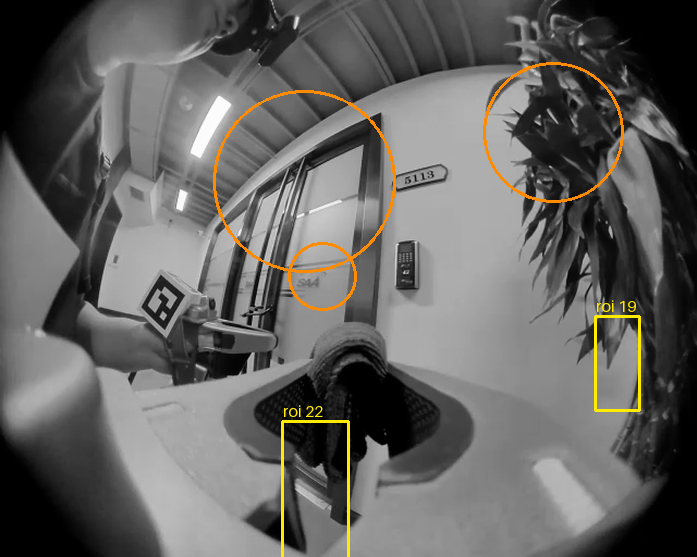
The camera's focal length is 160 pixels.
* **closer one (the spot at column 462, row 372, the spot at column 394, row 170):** the spot at column 462, row 372
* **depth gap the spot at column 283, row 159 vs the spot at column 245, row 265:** 24 cm
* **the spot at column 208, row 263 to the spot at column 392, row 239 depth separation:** 226 cm
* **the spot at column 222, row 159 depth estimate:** 212 cm
